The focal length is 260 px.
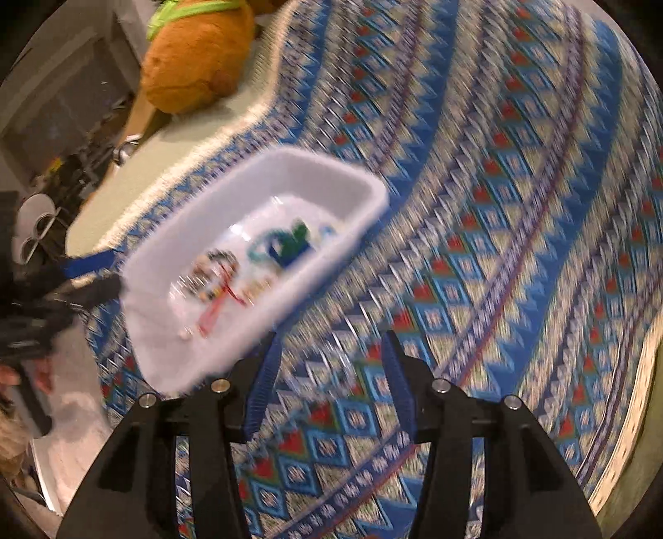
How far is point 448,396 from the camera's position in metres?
0.073

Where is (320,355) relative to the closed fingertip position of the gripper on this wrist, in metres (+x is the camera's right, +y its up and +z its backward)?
(-0.009, -0.036, -0.091)

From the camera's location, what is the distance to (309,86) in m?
0.331

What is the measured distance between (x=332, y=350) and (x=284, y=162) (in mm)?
243

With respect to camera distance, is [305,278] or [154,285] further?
[154,285]

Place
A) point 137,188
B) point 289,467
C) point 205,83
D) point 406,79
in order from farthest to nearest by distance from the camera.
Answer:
point 137,188, point 205,83, point 406,79, point 289,467

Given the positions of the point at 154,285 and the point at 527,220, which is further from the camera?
the point at 154,285

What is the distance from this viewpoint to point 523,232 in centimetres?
22.3

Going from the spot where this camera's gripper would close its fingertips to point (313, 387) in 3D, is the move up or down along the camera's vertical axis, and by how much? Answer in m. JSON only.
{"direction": "down", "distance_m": 0.060}

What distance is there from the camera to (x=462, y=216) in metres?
0.262

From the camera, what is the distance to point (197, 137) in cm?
37.4

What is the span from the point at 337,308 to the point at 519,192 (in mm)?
243

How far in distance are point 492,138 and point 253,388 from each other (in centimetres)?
31.4

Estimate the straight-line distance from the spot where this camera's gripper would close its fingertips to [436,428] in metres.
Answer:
0.075

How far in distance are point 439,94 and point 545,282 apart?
24.8 cm

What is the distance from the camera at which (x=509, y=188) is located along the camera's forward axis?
221mm

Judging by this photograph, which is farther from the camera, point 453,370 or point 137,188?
point 137,188

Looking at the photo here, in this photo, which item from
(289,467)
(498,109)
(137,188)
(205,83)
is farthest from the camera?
(137,188)

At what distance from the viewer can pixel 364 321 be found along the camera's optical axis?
0.231m

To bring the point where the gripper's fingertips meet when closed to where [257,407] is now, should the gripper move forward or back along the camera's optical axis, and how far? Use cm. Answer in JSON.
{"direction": "back", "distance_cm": 5.5}

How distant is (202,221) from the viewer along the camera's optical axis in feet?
0.981

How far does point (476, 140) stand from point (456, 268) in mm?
153

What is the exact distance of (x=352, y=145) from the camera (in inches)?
12.89

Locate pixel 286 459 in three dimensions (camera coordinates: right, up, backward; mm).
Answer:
(-36, -154, -170)

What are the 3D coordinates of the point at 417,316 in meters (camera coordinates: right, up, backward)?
(0.081, -0.038, -0.223)

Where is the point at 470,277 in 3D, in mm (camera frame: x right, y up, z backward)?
(144, -2, -231)

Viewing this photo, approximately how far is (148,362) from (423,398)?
21.2 cm
